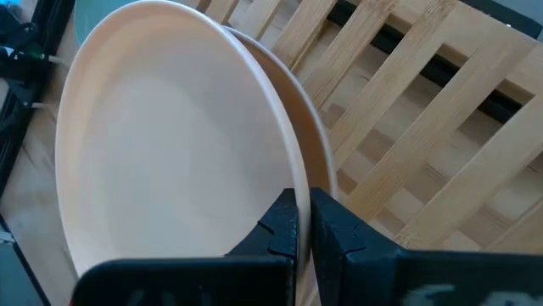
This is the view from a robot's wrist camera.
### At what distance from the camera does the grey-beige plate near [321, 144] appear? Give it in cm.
about 12.1 cm

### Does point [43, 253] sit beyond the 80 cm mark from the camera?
no

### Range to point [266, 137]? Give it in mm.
about 119 mm

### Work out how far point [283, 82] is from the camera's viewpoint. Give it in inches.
about 4.9 in

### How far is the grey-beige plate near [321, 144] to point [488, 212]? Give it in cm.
about 22.5 cm

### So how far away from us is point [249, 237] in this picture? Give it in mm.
about 66 mm

